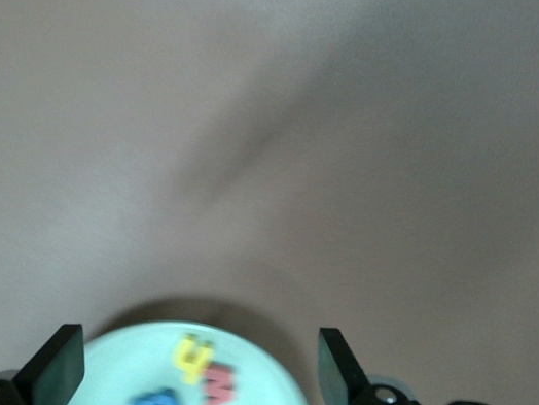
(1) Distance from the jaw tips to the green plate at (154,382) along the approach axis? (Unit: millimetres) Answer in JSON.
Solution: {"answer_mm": 135}
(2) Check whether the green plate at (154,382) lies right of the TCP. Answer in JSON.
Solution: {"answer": false}
